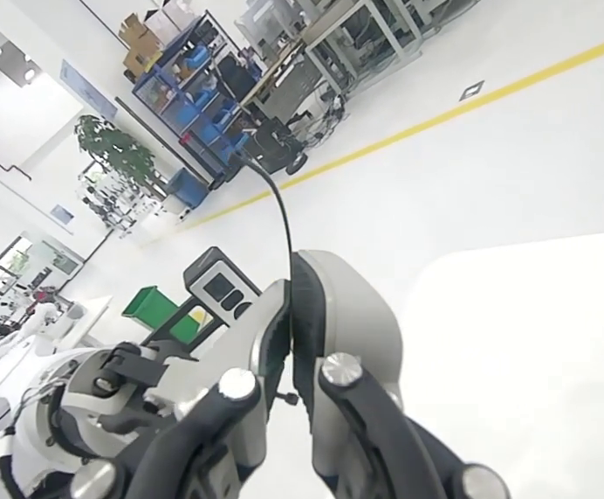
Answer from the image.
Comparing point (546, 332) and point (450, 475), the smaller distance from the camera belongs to point (450, 475).
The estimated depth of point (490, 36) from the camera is 2.7 m.
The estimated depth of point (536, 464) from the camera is 0.3 m.
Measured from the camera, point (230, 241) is 3.5 m away.
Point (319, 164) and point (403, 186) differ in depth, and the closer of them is point (403, 186).
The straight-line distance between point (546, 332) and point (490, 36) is 2.9 m.
